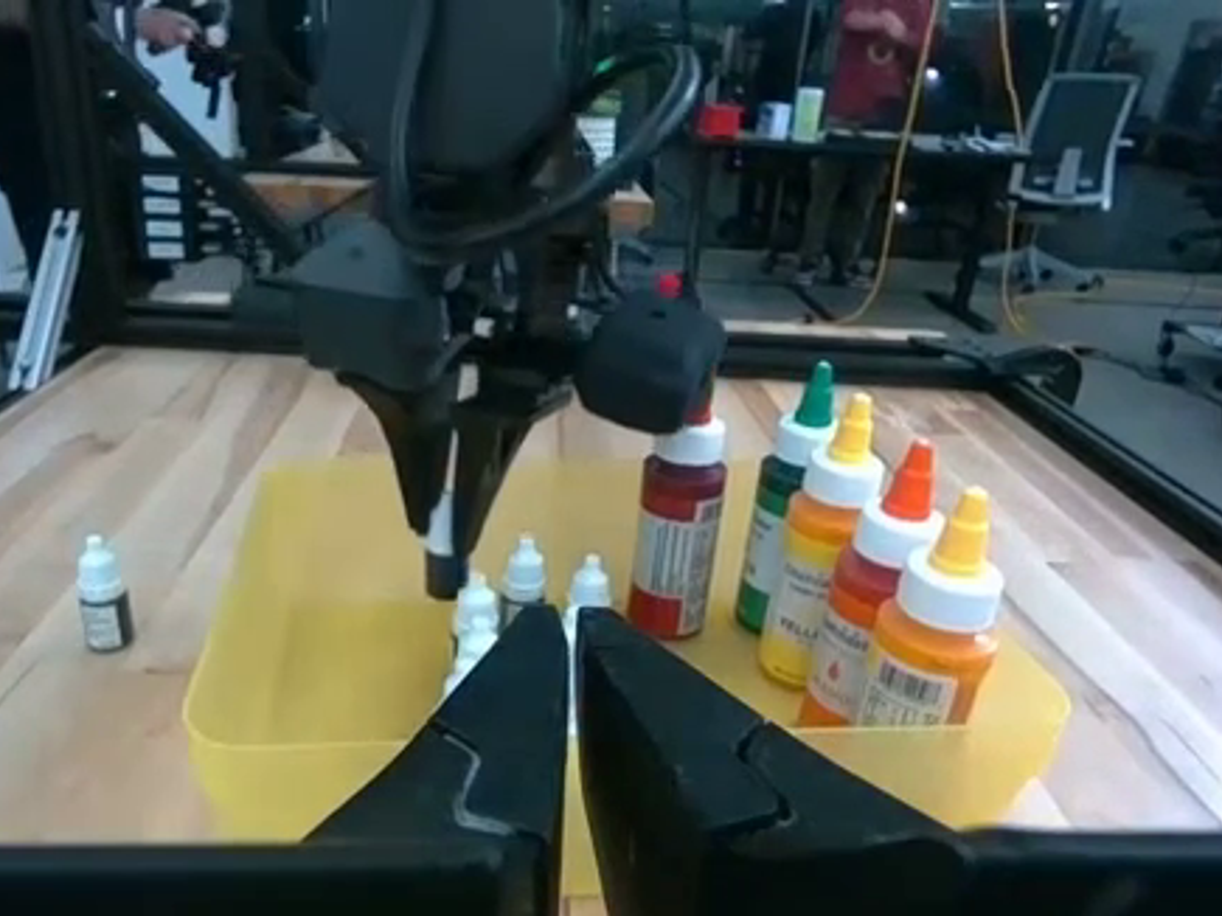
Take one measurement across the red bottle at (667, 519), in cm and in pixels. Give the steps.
Actual size ~ 3.2 cm
Edges: (640, 516), (718, 525)
Apparent size = sqrt((718 - 640)**2 + (525 - 516)**2) = 79 px
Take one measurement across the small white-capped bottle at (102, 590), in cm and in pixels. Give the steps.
Actual size ~ 4.9 cm
Edges: (94, 534), (111, 651)
Apparent size = sqrt((111 - 94)**2 + (651 - 534)**2) = 118 px
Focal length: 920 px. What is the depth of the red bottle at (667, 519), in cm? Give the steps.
Distance = focal length * actual size / apparent size = 920 * 3.2 / 79 = 37.3 cm
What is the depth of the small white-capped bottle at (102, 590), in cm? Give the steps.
Distance = focal length * actual size / apparent size = 920 * 4.9 / 118 = 38.2 cm
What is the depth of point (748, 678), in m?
0.378
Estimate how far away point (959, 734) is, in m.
0.255
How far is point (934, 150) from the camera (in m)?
3.979
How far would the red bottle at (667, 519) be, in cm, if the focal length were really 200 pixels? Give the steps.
Distance = focal length * actual size / apparent size = 200 * 3.2 / 79 = 8.1 cm
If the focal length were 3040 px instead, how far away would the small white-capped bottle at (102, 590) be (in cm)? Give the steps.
Distance = focal length * actual size / apparent size = 3040 * 4.9 / 118 = 126.2 cm
